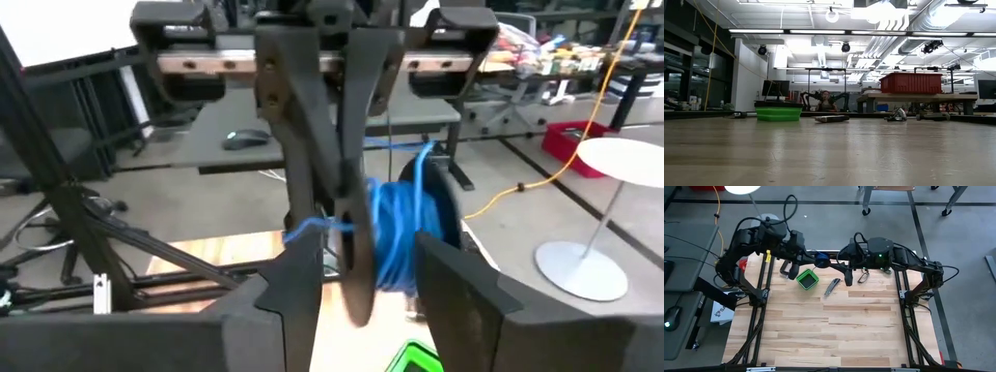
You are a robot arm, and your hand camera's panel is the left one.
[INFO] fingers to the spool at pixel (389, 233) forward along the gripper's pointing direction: 1.5 cm.
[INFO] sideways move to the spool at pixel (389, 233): Right: 0.8 cm.
